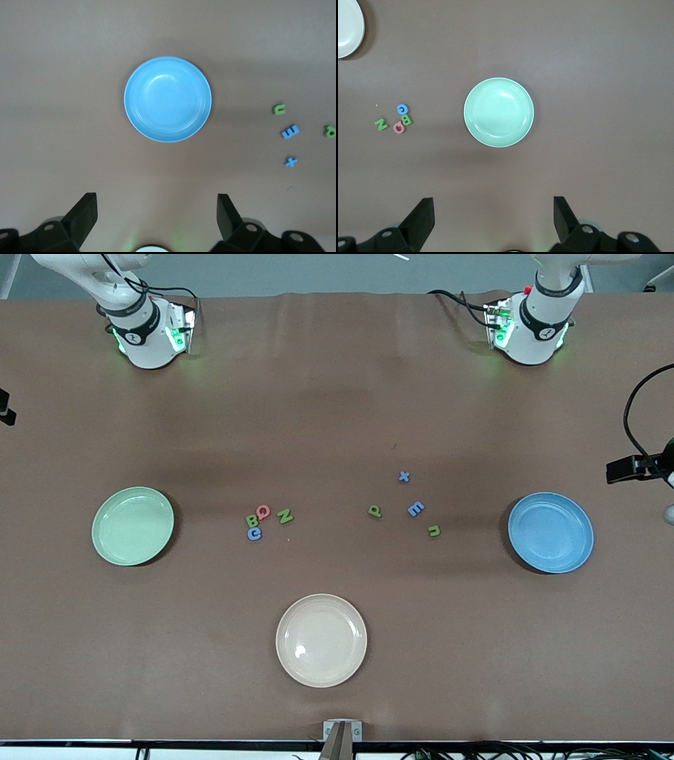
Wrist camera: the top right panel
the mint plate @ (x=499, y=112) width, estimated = 19.9 centimeters.
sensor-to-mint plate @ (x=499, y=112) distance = 59.4 centimeters.
